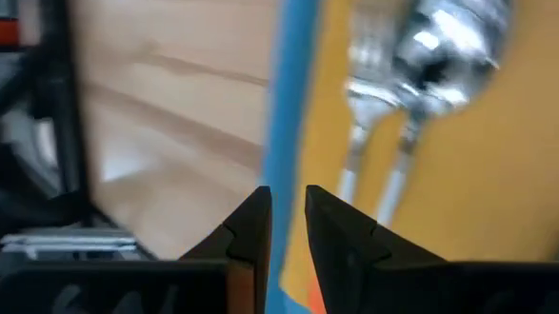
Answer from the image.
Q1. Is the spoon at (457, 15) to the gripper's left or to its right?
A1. Right

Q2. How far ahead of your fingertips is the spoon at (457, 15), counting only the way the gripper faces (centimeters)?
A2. 2.8 cm

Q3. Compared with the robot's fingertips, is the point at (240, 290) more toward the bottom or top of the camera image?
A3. Bottom

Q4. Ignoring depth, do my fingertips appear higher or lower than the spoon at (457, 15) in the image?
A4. Lower

